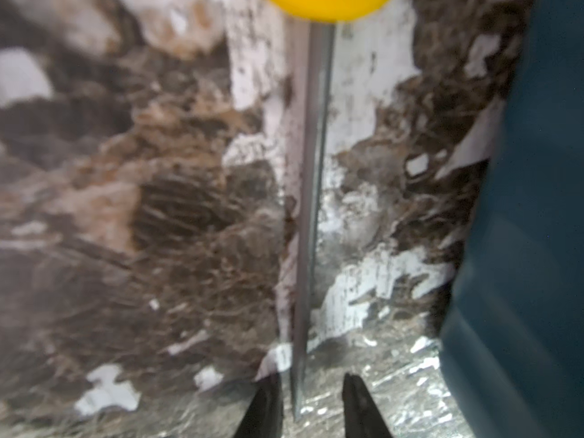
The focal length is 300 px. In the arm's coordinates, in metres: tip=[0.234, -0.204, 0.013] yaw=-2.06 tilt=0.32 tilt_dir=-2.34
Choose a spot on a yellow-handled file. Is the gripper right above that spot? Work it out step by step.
Yellow-handled file: pixel (309, 184)
Going straight down, the gripper lands at: (309, 380)
Error right in the image ≈ 0.001 m
Error up in the image ≈ 0.067 m
Image right, in the arm's axes = (cos(yaw), sin(yaw)) = (cos(-2.06), sin(-2.06)) = (-0.470, -0.883)
Image up, in the arm's axes = (-sin(yaw), cos(yaw)) = (0.883, -0.470)
Move = error right × image right + error up × image up = 0.001 × (-0.470, -0.883) + 0.067 × (0.883, -0.470) = (0.059, -0.032) m
Target = tip + move = (0.234, -0.204) + (0.059, -0.032) = (0.293, -0.236) m
Length of the move = √(0.059² + (-0.032)²) = 0.067 m
Lined up (within 0.02 m)? 0.067 ≥ 0.02, so no
